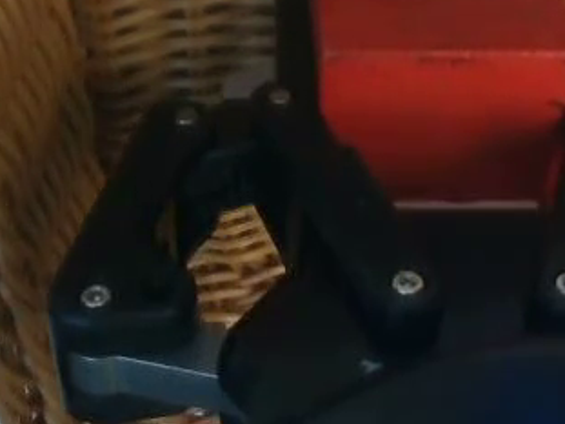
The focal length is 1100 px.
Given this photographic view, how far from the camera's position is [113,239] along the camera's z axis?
0.528ft

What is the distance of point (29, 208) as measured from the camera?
23.4 centimetres

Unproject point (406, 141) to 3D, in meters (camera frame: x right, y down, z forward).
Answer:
(0.021, -0.012, 0.185)

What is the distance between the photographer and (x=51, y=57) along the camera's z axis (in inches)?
9.51

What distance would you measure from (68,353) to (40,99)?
0.100 m

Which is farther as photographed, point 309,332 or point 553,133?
point 553,133

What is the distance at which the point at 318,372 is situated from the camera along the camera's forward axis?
0.134m

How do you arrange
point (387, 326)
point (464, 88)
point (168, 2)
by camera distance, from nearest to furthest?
point (387, 326) < point (464, 88) < point (168, 2)

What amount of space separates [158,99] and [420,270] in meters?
0.145

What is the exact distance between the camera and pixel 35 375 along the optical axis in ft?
0.815

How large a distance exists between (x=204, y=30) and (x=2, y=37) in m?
0.058

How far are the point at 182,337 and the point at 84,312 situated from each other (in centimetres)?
1.4

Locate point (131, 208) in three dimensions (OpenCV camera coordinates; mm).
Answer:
(-23, -1, 167)

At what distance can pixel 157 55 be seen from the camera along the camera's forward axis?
263 millimetres

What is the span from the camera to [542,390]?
117 mm

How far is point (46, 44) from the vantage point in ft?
0.781

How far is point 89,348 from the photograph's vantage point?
14.8cm

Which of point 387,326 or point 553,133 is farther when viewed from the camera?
point 553,133

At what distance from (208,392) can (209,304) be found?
0.510ft

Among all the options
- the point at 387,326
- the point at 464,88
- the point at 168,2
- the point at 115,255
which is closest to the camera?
the point at 387,326

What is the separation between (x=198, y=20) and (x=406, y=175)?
90 mm

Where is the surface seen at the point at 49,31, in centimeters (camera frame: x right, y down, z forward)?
(-5.1, -3.9, 24.0)
